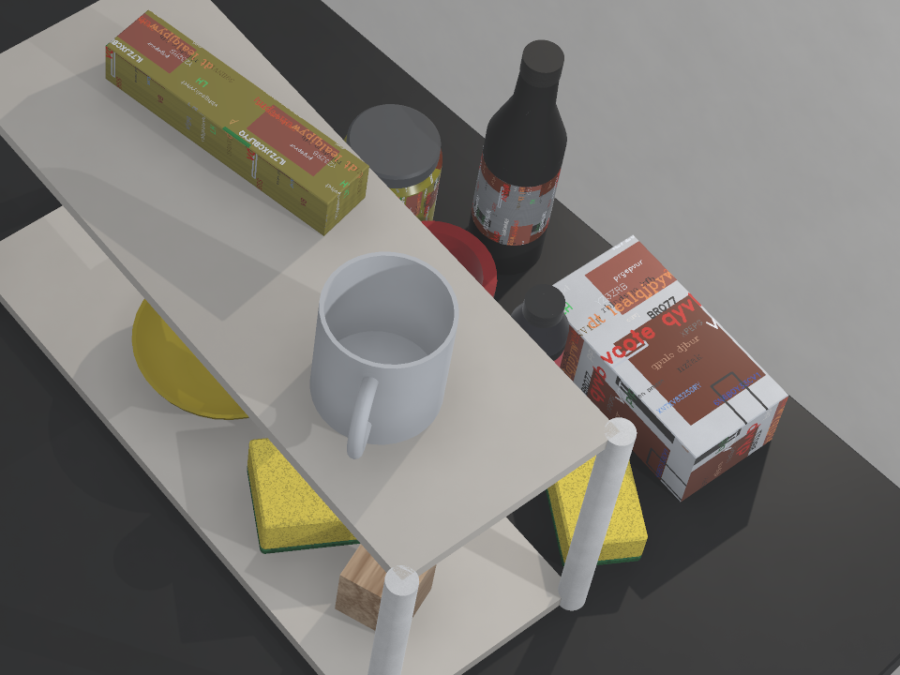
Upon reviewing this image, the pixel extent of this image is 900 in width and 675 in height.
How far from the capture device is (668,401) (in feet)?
6.63

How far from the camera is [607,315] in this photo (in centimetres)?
205.7

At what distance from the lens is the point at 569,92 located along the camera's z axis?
8.381 feet

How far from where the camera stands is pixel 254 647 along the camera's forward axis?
1.95m

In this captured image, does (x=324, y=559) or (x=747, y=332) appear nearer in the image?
(x=324, y=559)

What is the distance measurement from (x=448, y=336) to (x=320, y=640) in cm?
32.0

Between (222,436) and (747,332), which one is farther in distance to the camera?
(747,332)

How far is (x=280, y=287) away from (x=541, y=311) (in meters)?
0.24

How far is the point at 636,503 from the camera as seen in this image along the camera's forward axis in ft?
6.58

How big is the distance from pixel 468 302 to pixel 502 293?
11.35 inches

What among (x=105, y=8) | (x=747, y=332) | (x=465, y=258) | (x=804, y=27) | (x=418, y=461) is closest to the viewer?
(x=418, y=461)

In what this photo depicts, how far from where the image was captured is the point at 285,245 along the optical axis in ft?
6.10

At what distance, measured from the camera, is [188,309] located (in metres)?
1.82

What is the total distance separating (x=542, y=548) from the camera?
2.02 metres

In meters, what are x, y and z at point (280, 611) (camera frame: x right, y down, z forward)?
(-0.119, 0.193, 1.955)

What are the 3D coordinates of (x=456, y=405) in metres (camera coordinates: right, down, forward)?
(0.004, 0.044, 1.804)

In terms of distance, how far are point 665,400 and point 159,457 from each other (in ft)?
1.21
